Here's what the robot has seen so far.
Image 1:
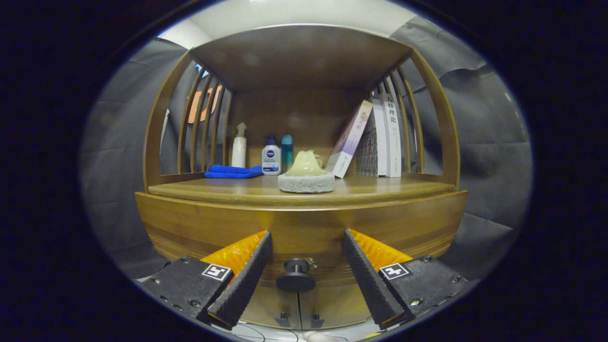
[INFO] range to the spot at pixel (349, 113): 0.501 metres.
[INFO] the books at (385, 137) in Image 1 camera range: 0.345 metres.
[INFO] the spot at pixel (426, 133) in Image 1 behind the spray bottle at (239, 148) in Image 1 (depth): 0.232 metres.
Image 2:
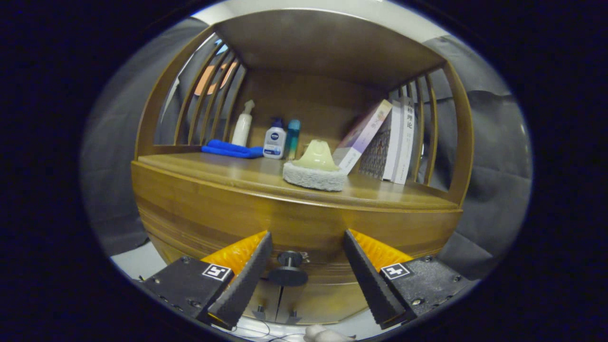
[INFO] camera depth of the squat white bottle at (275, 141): 0.424 metres.
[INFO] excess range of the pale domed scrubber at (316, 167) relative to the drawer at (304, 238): 0.023 metres.
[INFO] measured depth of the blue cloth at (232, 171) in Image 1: 0.356 metres.
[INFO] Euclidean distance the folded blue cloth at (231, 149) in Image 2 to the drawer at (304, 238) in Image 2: 0.291 metres.
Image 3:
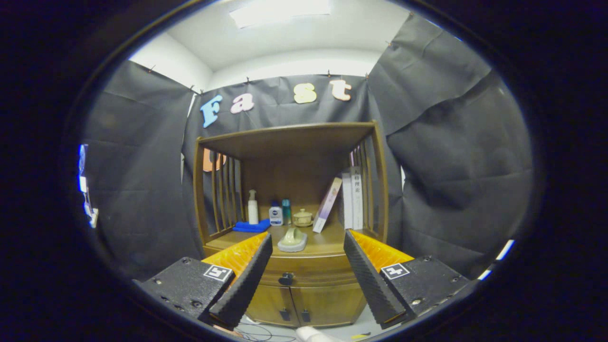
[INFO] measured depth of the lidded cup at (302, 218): 0.616 metres.
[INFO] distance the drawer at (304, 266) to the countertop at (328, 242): 0.124 metres.
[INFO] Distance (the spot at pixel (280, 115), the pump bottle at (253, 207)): 0.860 metres.
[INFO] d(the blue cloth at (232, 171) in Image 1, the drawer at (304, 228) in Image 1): 0.290 metres.
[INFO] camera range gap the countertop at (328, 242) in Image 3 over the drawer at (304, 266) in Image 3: 0.094 metres.
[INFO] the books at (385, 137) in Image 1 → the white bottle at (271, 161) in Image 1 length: 0.337 metres.
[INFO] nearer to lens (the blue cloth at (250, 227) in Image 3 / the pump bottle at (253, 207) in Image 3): The blue cloth.
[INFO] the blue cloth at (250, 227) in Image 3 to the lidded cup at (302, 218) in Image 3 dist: 0.220 metres.
